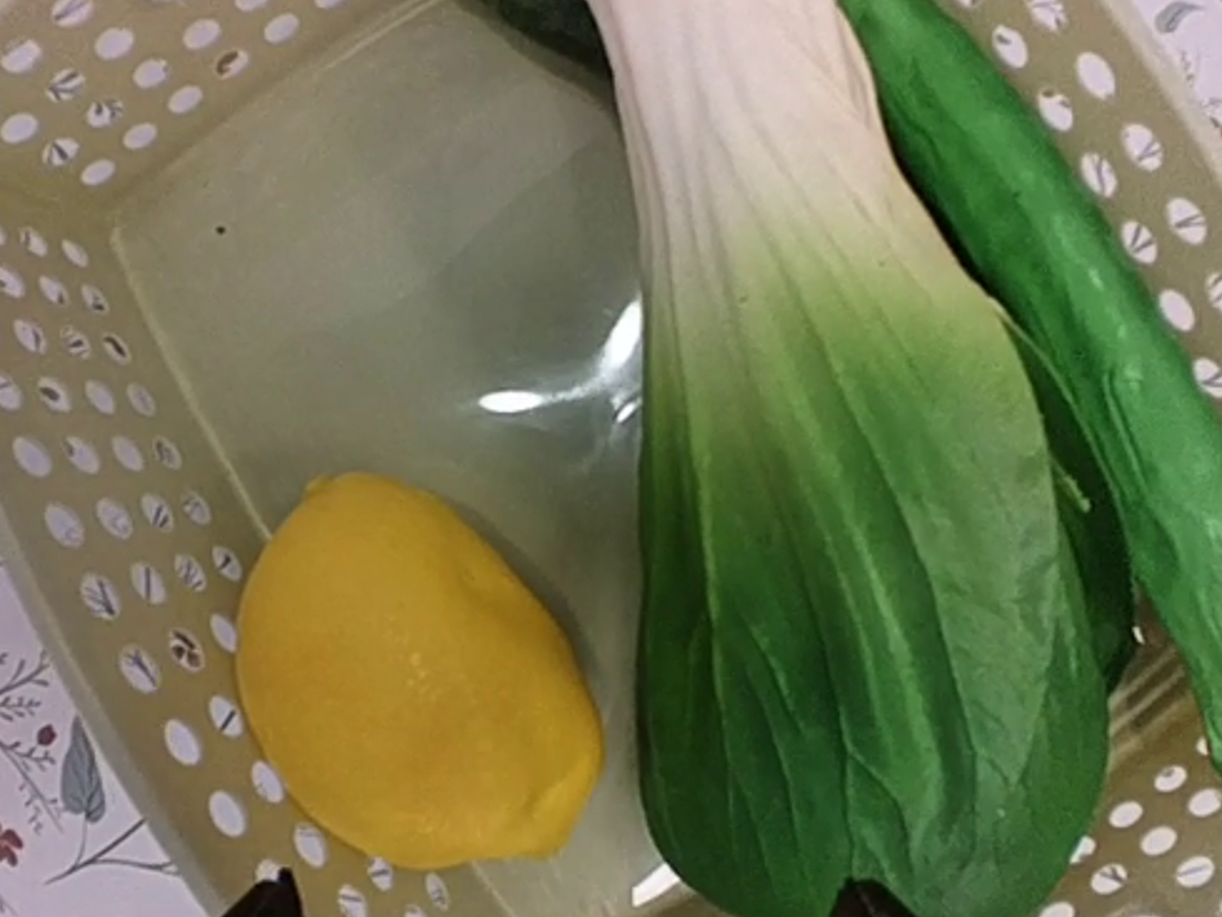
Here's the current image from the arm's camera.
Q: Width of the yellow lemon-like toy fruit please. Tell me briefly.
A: Around 81 mm, I'd say.
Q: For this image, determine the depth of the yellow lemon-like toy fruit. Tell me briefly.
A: 143 mm or so.
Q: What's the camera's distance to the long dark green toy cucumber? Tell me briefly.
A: 135 mm.
